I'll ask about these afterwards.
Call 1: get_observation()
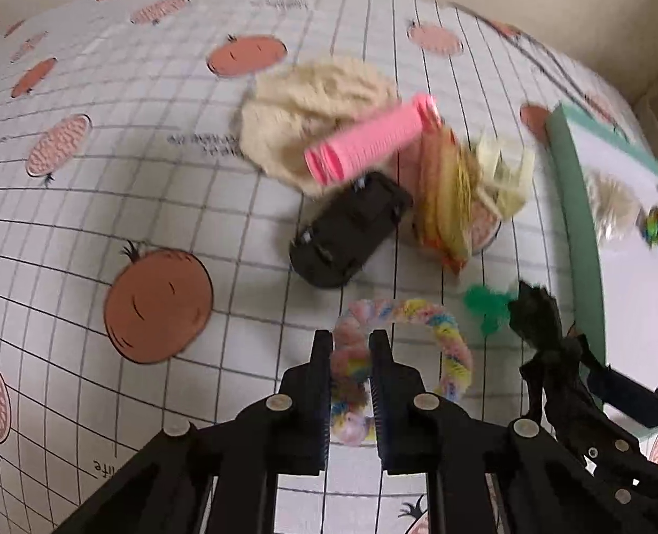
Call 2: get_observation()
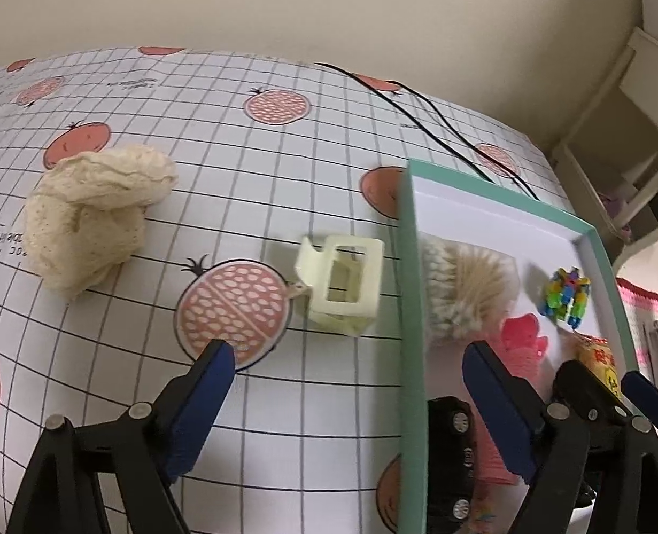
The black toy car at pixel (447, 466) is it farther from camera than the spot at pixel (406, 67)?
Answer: No.
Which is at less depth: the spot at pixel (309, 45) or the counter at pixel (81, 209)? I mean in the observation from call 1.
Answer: The counter at pixel (81, 209).
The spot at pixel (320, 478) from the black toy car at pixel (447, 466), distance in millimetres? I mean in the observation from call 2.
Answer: Approx. 62 millimetres.
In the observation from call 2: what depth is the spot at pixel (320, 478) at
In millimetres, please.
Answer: Approx. 139 millimetres.
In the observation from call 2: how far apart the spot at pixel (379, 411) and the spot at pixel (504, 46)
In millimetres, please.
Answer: Approx. 484 millimetres.
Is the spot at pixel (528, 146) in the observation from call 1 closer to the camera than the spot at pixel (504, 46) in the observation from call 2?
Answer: Yes.
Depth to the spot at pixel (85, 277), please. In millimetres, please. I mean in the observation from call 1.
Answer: Approx. 162 millimetres.
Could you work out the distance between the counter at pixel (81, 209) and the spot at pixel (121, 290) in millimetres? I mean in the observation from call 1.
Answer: Approx. 73 millimetres.
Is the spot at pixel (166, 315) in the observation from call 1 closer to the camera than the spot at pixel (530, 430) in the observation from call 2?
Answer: No.
